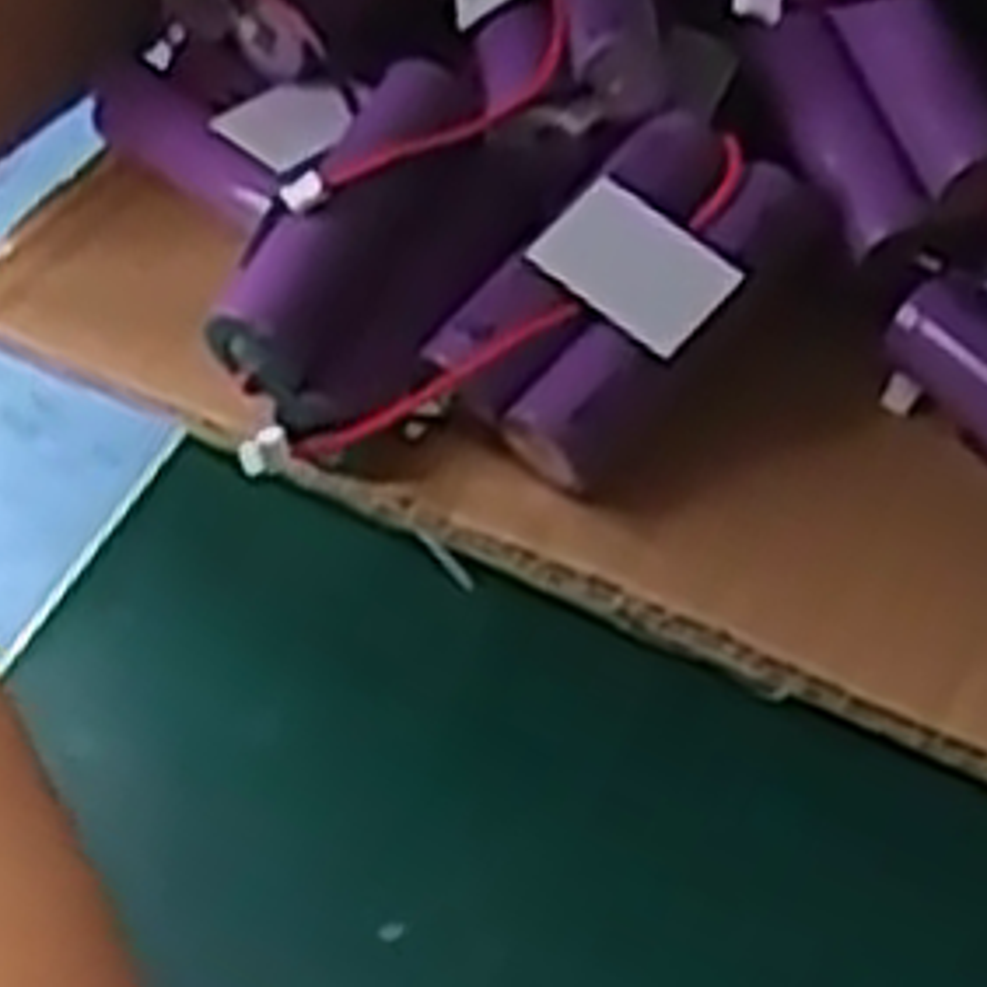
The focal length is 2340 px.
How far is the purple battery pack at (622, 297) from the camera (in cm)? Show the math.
Edges: (778, 165), (527, 468)
True span ≈ 6.5 cm
Span in pixels = √((778 - 527)² + (468 - 165)²) = 393 px
Distance = focal length × true span / span in pixels = 2340 × 6.5 / 393 = 38.7 cm
